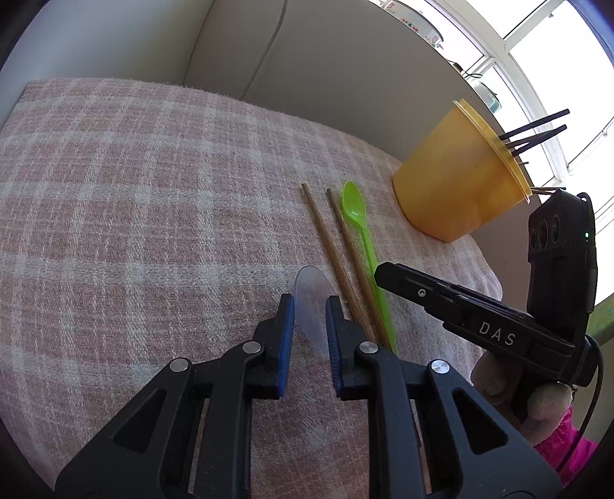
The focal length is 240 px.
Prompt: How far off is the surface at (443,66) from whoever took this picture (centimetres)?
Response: about 24.5 centimetres

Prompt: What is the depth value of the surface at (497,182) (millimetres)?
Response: about 165 millimetres

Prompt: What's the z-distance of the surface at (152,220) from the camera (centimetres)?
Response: about 10.3 centimetres

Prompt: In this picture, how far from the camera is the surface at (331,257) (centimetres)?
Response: about 15.7 centimetres

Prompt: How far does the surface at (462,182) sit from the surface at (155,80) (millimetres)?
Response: about 494 millimetres

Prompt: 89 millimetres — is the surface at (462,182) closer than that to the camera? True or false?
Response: false

